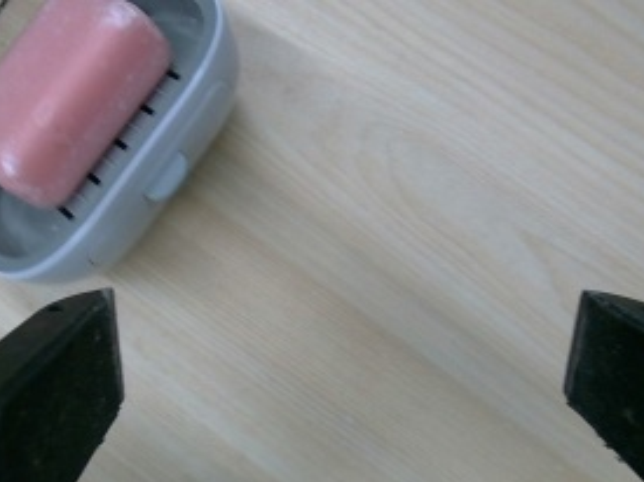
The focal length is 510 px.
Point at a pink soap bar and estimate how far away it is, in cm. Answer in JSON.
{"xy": [66, 99], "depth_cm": 17.5}
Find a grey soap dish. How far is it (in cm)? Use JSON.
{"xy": [190, 111], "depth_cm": 18.9}
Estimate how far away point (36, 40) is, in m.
0.18
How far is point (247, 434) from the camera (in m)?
0.23
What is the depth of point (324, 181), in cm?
23.0
